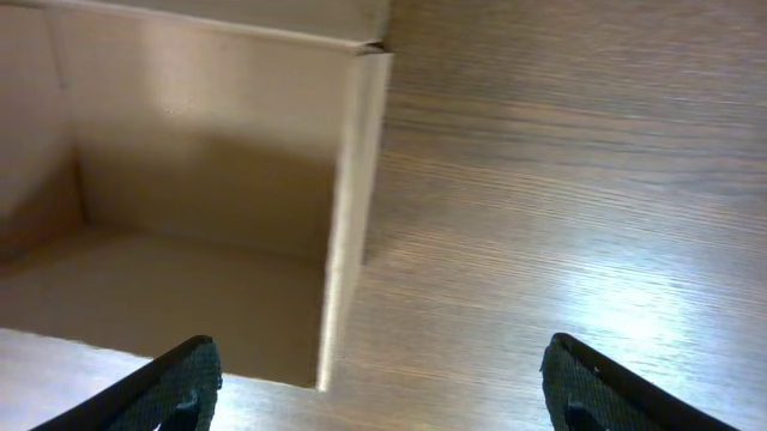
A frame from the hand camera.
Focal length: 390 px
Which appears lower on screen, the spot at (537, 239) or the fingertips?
the fingertips
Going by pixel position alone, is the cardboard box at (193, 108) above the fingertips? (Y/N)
Y
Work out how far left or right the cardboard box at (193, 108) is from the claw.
4.4 in left
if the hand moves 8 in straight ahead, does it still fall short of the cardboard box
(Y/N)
N
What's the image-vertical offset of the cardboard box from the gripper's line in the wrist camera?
1.2 in up
